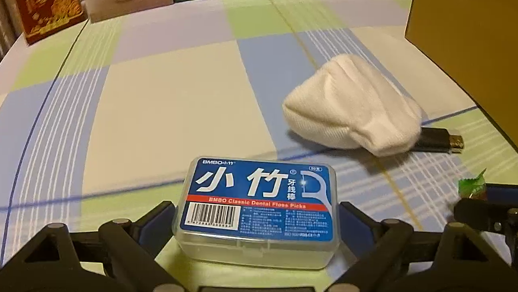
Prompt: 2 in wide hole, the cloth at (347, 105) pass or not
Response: No.

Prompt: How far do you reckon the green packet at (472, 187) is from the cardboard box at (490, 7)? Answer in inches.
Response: 7.1 in.

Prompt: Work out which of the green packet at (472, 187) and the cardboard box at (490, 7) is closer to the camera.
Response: The green packet.

